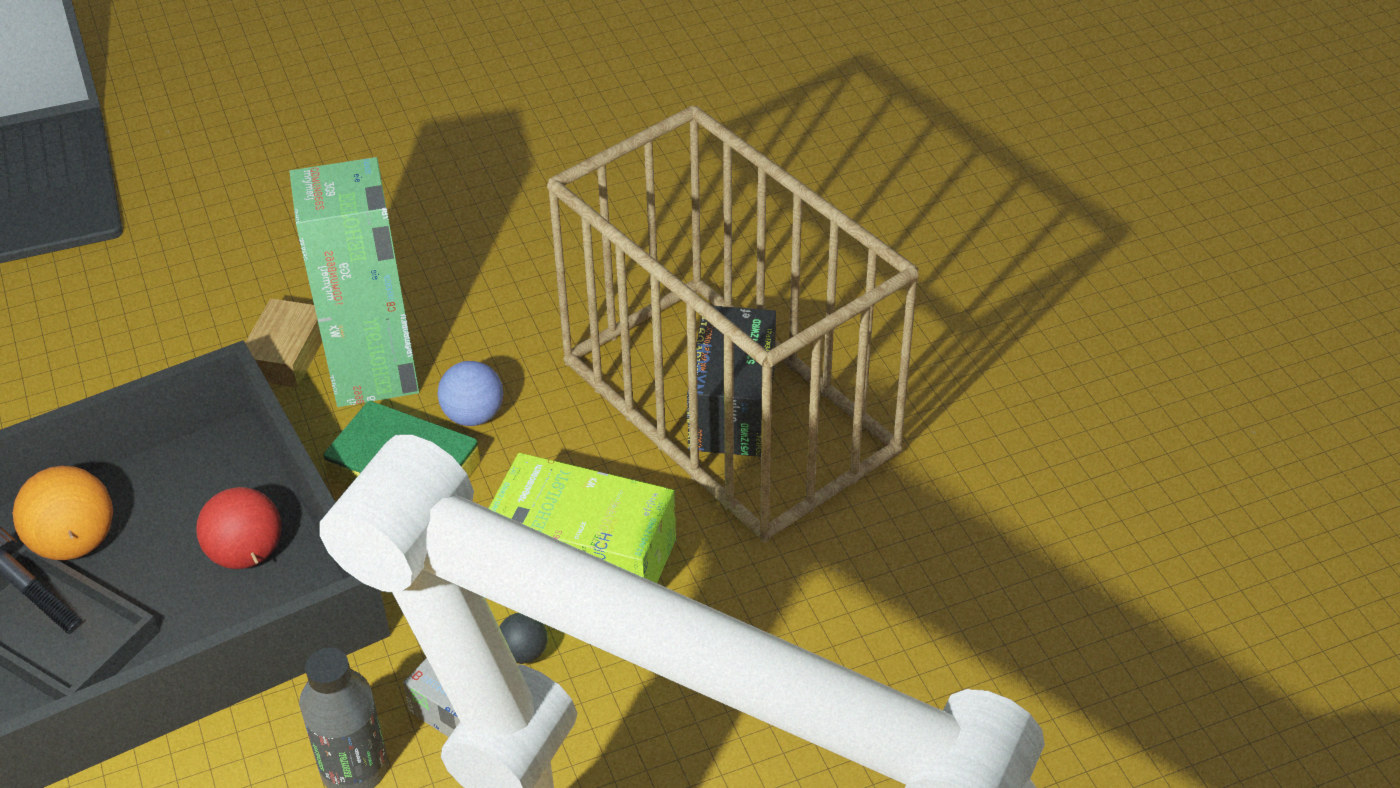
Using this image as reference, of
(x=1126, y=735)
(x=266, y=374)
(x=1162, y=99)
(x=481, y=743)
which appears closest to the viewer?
(x=481, y=743)

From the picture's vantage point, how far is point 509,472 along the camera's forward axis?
58.59 inches

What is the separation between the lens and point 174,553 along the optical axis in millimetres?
1512

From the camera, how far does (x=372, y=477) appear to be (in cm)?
105.6

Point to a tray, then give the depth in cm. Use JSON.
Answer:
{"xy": [58, 650], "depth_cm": 144.2}

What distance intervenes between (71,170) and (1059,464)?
1.020 meters

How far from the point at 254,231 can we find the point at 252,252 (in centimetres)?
3.1

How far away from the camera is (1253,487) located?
5.086ft

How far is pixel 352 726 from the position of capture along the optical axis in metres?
1.296

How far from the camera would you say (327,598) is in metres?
1.387

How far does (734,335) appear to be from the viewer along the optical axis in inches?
54.44

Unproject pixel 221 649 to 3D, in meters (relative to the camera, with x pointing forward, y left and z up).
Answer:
(1.364, 0.355, -0.190)

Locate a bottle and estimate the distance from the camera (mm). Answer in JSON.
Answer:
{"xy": [342, 722], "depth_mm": 1290}

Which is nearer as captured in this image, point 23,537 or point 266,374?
point 23,537

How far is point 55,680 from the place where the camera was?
1.399m

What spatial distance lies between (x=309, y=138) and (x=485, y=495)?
53.9 centimetres

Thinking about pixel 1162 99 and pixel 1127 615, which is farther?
pixel 1162 99

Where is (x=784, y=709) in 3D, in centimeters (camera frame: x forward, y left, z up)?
(105.3, -4.8, -18.1)

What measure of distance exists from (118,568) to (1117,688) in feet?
2.642
